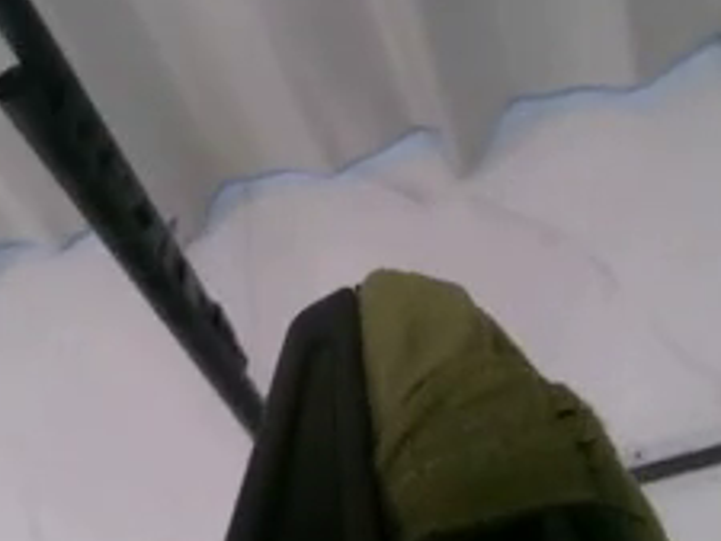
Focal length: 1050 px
range to the point at x=632, y=1 = 1.32 metres.
estimated depth of the point at x=382, y=139 = 1.47 metres.
camera range to the point at x=511, y=228 = 1.34 metres.
the point at x=469, y=11 camera depth = 1.30 metres.
